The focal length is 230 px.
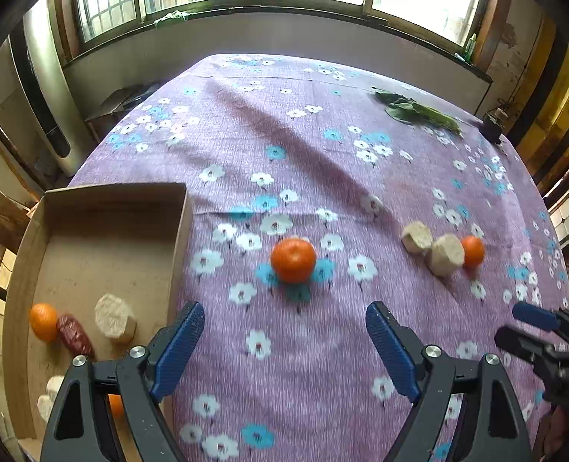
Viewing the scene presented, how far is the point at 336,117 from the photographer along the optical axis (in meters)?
0.307

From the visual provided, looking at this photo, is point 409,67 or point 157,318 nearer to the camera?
point 157,318

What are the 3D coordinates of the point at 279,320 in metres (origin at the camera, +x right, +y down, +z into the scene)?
(-0.004, 0.067, 0.163)

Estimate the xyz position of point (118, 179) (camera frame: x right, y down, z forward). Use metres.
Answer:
(-0.205, -0.066, 0.226)

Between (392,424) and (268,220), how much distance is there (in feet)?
0.681

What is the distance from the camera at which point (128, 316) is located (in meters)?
0.132

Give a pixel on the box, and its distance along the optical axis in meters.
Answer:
(98, 249), 0.170 meters

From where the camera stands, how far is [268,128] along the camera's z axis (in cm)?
26.3

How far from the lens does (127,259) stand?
17.1cm

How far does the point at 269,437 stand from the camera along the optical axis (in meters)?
0.114

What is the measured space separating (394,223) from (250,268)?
0.140 m

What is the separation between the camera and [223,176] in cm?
23.2

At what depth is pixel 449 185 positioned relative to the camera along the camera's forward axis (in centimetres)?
25.4

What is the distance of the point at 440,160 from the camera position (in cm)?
28.3

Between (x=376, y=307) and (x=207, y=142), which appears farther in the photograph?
(x=207, y=142)

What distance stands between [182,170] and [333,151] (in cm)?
17.7

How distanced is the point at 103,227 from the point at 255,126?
0.708 ft

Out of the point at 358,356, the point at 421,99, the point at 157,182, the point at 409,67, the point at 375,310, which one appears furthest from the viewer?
the point at 409,67
